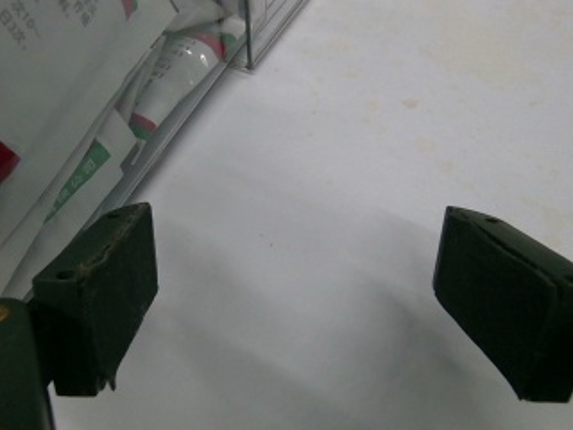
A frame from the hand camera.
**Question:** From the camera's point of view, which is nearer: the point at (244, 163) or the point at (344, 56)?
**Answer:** the point at (244, 163)

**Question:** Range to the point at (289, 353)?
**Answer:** ~107 mm

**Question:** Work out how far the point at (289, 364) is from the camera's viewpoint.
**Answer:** ~106 mm

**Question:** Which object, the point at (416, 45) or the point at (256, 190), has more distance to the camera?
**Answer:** the point at (416, 45)

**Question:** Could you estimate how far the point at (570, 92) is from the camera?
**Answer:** ~162 mm

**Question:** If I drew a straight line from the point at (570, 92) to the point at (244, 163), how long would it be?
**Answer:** ~134 mm

